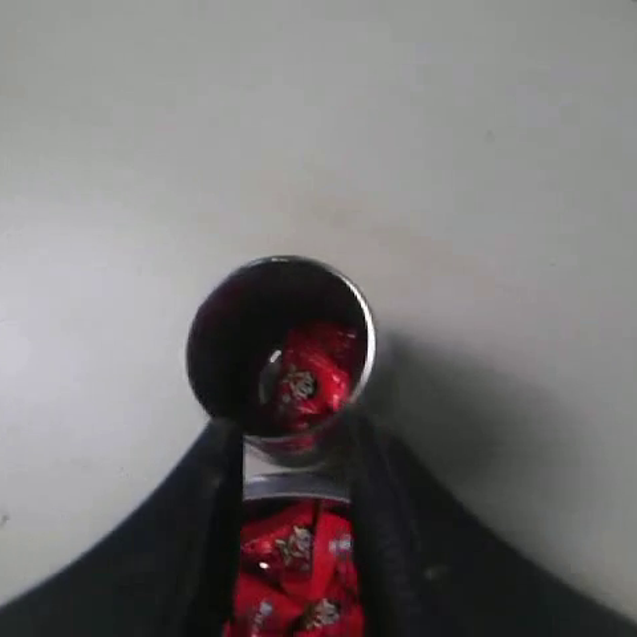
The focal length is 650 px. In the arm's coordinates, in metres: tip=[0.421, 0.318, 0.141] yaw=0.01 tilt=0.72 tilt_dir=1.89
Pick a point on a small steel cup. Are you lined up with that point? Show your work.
Small steel cup: pixel (275, 295)
Where the gripper would land if it went straight down: (391, 491)
Error right in the picture ≈ -0.035 m
Error up in the picture ≈ 0.069 m
Picture right, in the arm's axes = (cos(yaw), sin(yaw)) = (cos(0.01), sin(0.01)) = (1.000, 0.010)
Picture up, in the arm's axes = (-sin(yaw), cos(yaw)) = (-0.010, 1.000)
Move = error right * picture right + error up * picture up = -0.035 * (1.000, 0.010) + 0.069 * (-0.010, 1.000) = (-0.036, 0.069) m
Target = tip + move = (0.421, 0.318) + (-0.036, 0.069) = (0.385, 0.387) m
Distance to move = sqrt((-0.036)^2 + 0.069^2) = 0.078 m
Lined up (within 0.02 m)? 0.078 >= 0.02, so no
